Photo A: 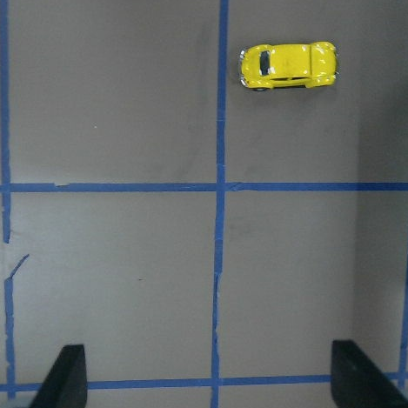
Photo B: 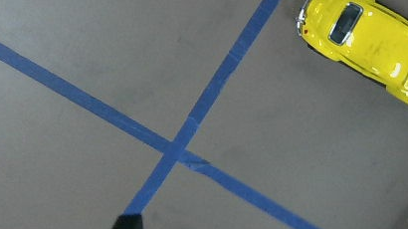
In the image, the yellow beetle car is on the right.
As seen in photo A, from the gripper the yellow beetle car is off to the right.
